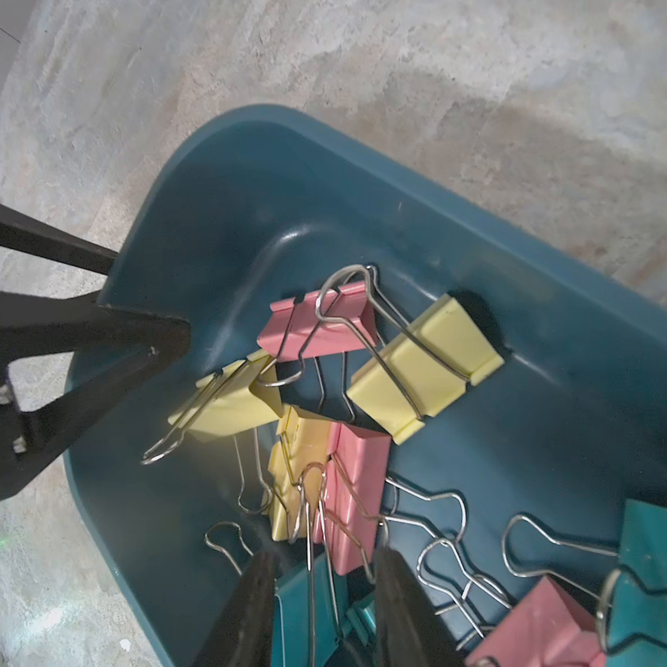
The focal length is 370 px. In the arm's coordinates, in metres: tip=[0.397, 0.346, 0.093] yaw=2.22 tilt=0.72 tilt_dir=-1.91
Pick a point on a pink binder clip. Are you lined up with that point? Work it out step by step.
Pink binder clip: at (357, 464)
Spot straight below the gripper: (398, 503)
Gap right in the image ≈ -0.010 m
Gap up in the image ≈ 0.016 m
Image right, in the arm's axes = (cos(yaw), sin(yaw)) = (cos(2.22), sin(2.22)) = (-0.605, 0.797)
Image up, in the arm's axes = (-sin(yaw), cos(yaw)) = (-0.797, -0.605)
Move = gap right × image right + gap up × image up = -0.010 × (-0.605, 0.797) + 0.016 × (-0.797, -0.605) = (-0.007, -0.018) m
Target = tip + move = (0.397, 0.346) + (-0.007, -0.018) = (0.390, 0.328) m
Distance to move = √((-0.007)² + (-0.018)²) = 0.019 m
Lined up (within 0.02 m)? 0.019 < 0.02, so yes
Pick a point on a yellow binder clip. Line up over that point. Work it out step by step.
Yellow binder clip: at (438, 357)
Spot straight below the gripper: (398, 503)
Gap right in the image ≈ 0.021 m
Gap up in the image ≈ 0.053 m
Image right, in the arm's axes = (cos(yaw), sin(yaw)) = (cos(2.22), sin(2.22)) = (-0.605, 0.797)
Image up, in the arm's axes = (-sin(yaw), cos(yaw)) = (-0.797, -0.605)
Move = gap right × image right + gap up × image up = 0.021 × (-0.605, 0.797) + 0.053 × (-0.797, -0.605) = (-0.055, -0.015) m
Target = tip + move = (0.397, 0.346) + (-0.055, -0.015) = (0.342, 0.331) m
Distance to move = √((-0.055)² + (-0.015)²) = 0.057 m
Lined up before the move (within 0.02 m)? 0.057 ≥ 0.02, so no
